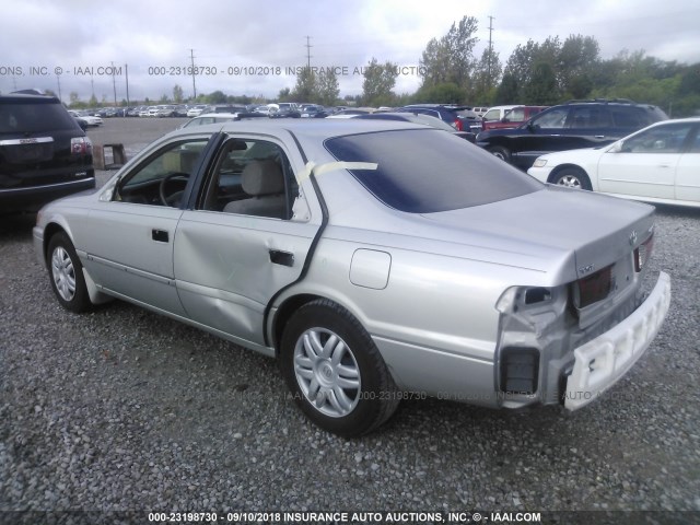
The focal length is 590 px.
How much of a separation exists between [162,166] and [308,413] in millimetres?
2512

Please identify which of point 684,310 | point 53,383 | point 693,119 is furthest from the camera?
point 693,119

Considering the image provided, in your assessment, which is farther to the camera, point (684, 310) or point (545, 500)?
point (684, 310)

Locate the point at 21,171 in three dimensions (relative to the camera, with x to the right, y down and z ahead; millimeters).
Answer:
(-3800, -1056, 6855)

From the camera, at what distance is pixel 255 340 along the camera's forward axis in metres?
3.16

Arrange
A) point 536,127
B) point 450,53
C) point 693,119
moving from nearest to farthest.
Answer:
point 693,119, point 536,127, point 450,53

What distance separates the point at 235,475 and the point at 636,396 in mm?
2154

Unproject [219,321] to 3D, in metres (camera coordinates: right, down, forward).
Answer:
(-0.73, 0.33, 3.33)

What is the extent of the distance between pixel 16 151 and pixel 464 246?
6.27m

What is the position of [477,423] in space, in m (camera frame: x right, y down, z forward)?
(0.65, 0.83, 3.03)

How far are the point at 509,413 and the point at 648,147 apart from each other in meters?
6.77

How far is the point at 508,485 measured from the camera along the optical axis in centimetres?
254

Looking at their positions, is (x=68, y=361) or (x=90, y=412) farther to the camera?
(x=68, y=361)

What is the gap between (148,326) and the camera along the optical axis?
4387mm

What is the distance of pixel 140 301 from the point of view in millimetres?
3939

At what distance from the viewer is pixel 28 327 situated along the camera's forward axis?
4.39 m

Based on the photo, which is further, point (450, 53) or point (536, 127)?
point (450, 53)

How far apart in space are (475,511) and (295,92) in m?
69.9

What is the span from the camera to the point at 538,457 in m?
2.73

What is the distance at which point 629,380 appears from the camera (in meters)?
3.40

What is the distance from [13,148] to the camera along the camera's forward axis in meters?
6.77

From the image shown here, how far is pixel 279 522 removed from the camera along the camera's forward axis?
236 cm

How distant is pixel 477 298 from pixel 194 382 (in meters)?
1.98
